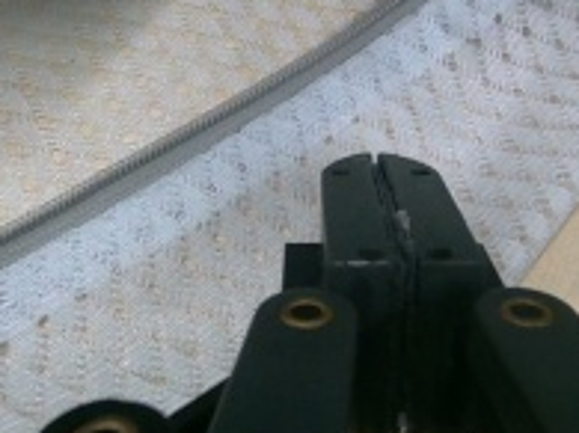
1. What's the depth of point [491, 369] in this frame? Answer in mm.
The depth is 62 mm.
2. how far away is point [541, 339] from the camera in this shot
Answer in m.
That's 0.062 m.
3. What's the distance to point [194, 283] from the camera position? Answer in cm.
10.1 cm, roughly.
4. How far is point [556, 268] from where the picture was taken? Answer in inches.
Somewhere near 4.1 in.
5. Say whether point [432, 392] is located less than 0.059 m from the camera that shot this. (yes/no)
No.
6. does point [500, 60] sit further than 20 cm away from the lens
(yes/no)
No.
